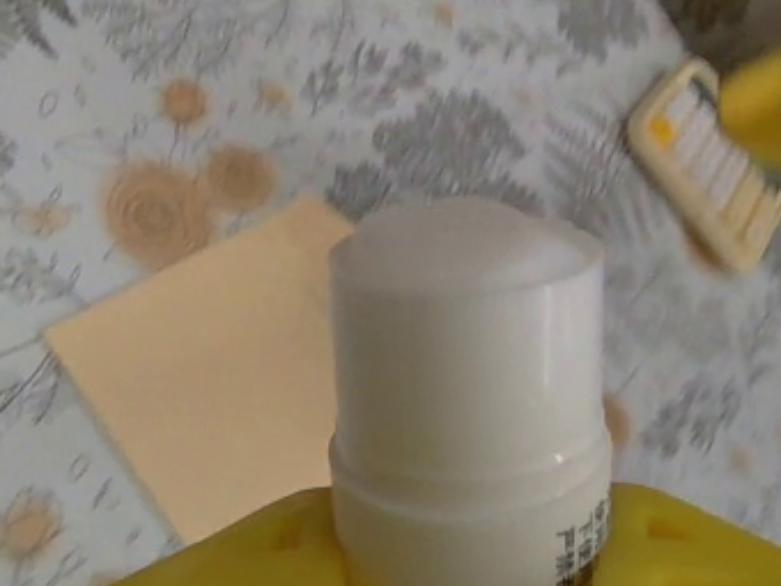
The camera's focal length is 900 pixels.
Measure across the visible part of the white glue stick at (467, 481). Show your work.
Physical size ~ 2.3 cm
Edge pixels: (334, 481), (607, 481)
Apparent size = 607 - 334 = 273 px
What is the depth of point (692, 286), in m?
0.554
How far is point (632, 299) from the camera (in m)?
0.507
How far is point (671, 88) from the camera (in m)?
0.607
